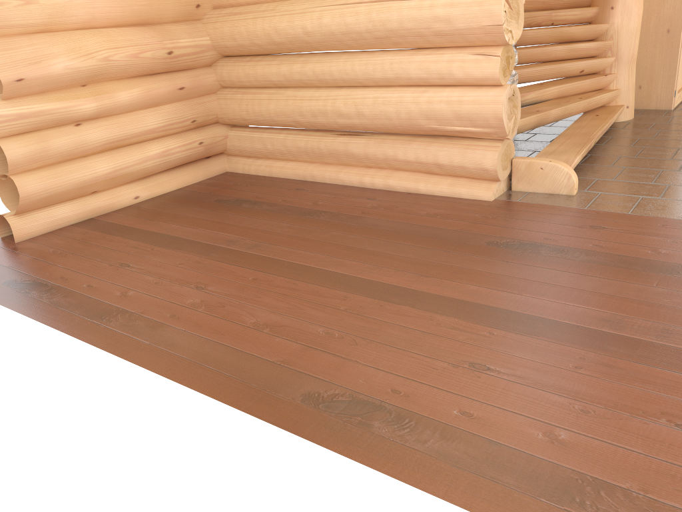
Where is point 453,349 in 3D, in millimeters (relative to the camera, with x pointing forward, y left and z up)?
(2784, -529, -438)

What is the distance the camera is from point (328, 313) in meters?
3.22

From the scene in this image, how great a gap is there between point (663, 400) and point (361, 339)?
1.33 m

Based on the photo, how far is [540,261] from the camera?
3.61 meters

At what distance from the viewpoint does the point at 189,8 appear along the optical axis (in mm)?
5778

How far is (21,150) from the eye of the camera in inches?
185

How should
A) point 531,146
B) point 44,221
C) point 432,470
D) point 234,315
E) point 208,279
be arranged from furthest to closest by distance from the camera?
1. point 531,146
2. point 44,221
3. point 208,279
4. point 234,315
5. point 432,470

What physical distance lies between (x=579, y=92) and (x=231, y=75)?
3861mm

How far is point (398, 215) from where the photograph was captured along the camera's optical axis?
4615 millimetres

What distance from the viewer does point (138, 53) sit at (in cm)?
529

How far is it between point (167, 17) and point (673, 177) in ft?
15.6

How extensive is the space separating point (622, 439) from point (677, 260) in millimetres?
1747

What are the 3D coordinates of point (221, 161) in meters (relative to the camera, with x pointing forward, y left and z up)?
(6.44, 1.30, 1.03)

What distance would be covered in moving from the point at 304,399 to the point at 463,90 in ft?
9.98

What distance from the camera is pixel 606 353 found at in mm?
2639

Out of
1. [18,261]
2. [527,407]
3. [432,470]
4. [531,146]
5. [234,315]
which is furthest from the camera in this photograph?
[531,146]

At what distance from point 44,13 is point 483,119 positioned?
140 inches

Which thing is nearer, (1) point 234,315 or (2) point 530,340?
(2) point 530,340

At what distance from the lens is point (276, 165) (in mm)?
6058

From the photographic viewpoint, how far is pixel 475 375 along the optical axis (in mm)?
2572

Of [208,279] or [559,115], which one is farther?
[559,115]

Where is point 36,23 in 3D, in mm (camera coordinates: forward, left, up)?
(4668, 2408, 1840)

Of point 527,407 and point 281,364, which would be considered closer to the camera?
point 527,407
